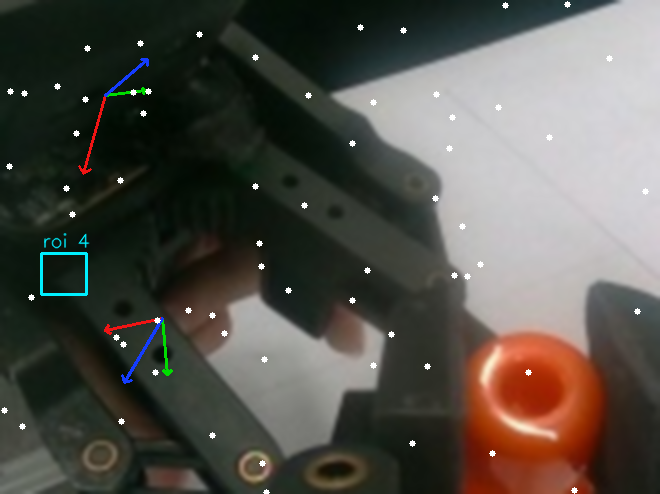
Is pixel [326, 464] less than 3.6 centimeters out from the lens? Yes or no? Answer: no
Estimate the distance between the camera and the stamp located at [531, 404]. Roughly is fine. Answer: 8 centimeters
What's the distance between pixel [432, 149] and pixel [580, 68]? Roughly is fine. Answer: 11 centimeters
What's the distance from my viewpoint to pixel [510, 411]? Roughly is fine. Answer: 8 centimeters
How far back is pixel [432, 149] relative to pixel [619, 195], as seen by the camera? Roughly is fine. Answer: 8 centimeters
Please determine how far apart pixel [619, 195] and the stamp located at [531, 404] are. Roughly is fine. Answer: 25 centimeters
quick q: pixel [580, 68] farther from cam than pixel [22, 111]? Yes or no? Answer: yes
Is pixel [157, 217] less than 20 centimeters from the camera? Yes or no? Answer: yes
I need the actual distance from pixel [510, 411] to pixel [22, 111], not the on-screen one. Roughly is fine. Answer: 9 centimeters
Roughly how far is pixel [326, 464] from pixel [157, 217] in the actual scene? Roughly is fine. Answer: 10 centimeters
